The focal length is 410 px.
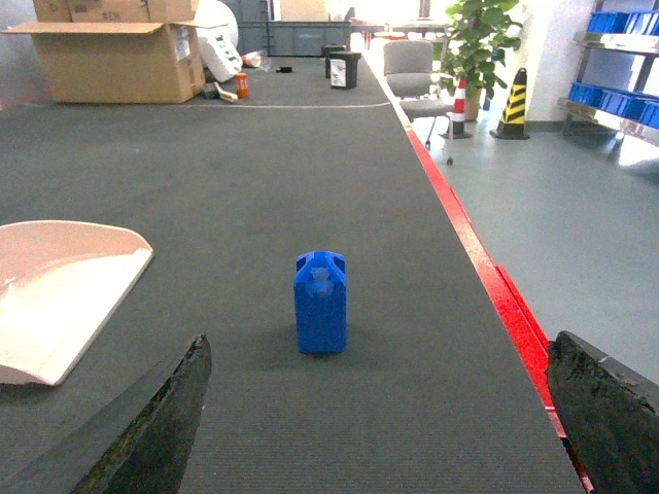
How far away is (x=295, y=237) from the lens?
2.003ft

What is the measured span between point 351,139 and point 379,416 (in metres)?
0.836

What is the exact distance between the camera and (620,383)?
3.10 inches

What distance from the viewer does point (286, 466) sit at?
0.980 feet

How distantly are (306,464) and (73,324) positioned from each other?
0.959 feet

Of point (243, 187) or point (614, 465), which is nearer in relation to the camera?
point (614, 465)

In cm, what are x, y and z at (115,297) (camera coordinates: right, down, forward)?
(-25.2, 4.8, 46.4)

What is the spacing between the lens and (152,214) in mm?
680

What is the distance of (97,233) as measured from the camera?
1.746 feet

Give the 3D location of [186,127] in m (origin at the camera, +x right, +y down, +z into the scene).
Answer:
(-0.428, -0.367, 1.163)

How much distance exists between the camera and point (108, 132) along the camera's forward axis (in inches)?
44.01

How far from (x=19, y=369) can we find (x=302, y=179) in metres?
0.578

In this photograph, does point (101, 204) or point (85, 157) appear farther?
point (85, 157)

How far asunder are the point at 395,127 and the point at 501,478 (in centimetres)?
101.4

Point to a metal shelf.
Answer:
(610, 120)

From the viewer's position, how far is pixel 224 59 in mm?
1857

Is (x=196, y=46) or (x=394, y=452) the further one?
(x=196, y=46)

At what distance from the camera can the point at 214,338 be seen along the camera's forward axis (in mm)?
415
